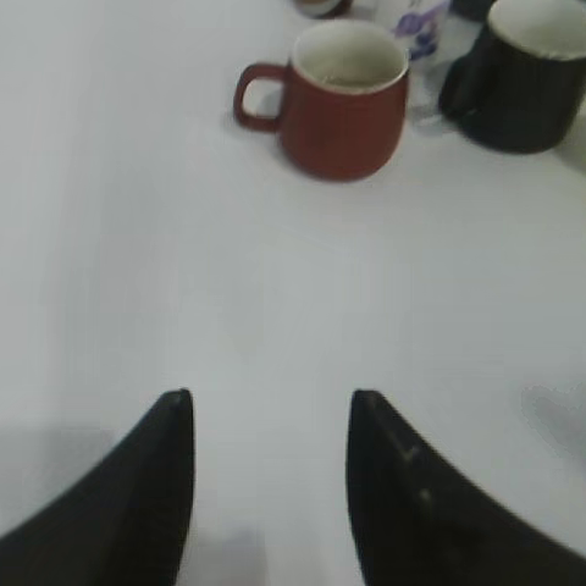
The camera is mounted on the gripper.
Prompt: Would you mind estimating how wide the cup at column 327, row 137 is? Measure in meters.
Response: Somewhere near 0.094 m.

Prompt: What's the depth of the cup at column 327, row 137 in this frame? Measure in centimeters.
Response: Maybe 40.1 cm.

